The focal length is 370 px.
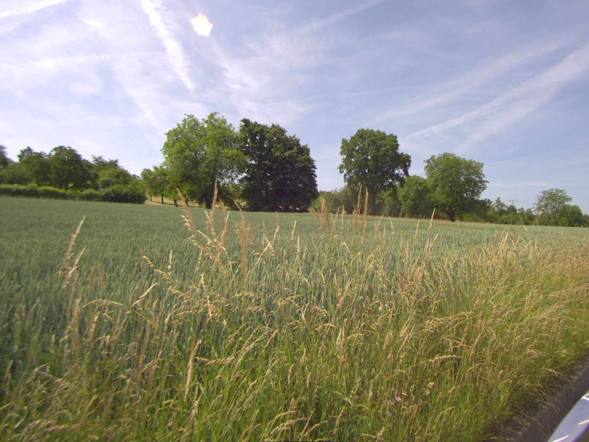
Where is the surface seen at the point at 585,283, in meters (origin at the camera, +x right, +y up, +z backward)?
(4.16, -0.85, -5.17)

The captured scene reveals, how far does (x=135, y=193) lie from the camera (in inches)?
2467

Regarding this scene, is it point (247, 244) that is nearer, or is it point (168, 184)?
point (247, 244)

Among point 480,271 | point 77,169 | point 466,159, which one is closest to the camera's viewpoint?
point 480,271

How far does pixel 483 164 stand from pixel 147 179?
66.1 meters

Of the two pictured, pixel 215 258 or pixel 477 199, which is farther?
pixel 477 199

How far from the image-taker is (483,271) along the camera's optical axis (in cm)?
520

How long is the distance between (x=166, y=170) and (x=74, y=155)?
2909 centimetres

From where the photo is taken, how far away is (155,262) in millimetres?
4292

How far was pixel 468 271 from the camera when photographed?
203 inches

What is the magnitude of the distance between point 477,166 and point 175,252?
8394 cm

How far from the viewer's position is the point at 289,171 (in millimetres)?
49647

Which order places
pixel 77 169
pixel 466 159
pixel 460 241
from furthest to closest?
1. pixel 466 159
2. pixel 77 169
3. pixel 460 241

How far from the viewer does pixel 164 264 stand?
3871 mm

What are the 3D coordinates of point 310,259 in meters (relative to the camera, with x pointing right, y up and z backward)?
(0.22, -0.51, -5.14)

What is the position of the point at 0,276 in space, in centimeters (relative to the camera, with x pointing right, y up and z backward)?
(-256, -46, -324)

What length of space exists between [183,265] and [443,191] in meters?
78.9

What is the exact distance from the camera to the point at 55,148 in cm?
6405

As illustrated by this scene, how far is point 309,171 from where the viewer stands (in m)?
51.3

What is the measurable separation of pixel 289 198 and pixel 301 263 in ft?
150

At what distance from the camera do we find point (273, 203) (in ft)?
163

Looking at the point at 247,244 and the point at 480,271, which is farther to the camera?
the point at 247,244

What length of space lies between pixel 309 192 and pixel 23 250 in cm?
4943
